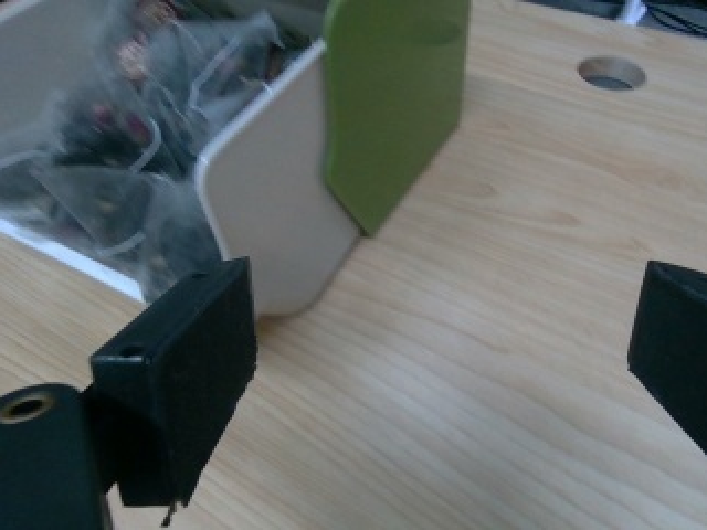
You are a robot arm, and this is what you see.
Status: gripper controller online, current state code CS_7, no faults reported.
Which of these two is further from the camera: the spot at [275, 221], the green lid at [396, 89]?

The green lid.

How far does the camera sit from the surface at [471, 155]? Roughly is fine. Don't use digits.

Three hundred millimetres.

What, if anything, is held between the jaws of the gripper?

Nothing

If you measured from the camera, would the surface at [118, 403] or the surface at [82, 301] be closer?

The surface at [118, 403].

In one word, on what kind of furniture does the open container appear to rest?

Table

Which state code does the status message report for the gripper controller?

The reported state code is CS_7.

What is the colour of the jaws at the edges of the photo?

Black

